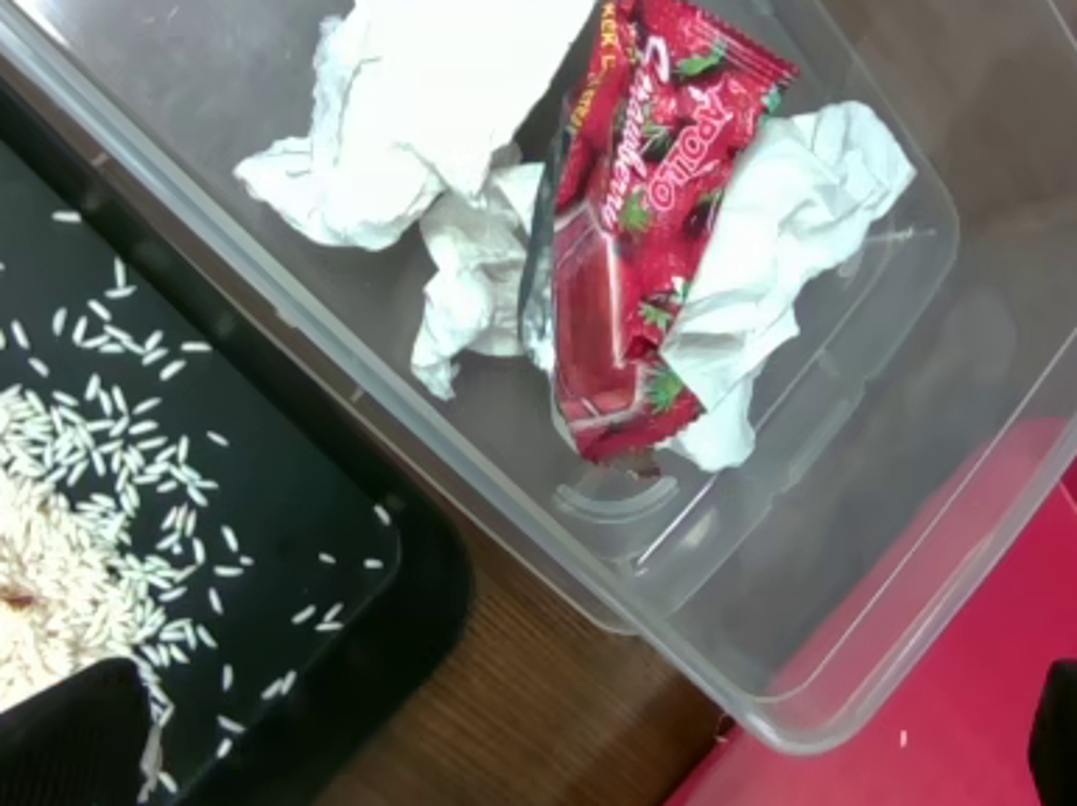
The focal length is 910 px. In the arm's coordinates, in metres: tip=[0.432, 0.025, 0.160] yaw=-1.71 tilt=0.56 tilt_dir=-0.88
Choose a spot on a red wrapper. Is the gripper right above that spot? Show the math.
Red wrapper: at (683, 88)
Where the gripper would land: (353, 477)
Error right in the picture ≈ 0.080 m
Error up in the picture ≈ 0.106 m
Picture right, in the arm's axes = (cos(yaw), sin(yaw)) = (cos(-1.71), sin(-1.71)) = (-0.139, -0.990)
Picture up, in the arm's axes = (-sin(yaw), cos(yaw)) = (0.990, -0.139)
Move = error right × picture right + error up × picture up = 0.080 × (-0.139, -0.990) + 0.106 × (0.990, -0.139) = (0.094, -0.094) m
Goal = tip + move = (0.432, 0.025) + (0.094, -0.094) = (0.526, -0.069) m
Distance to move = √(0.094² + (-0.094)²) = 0.133 m
Lined up (within 0.02 m)? 0.133 ≥ 0.02, so no
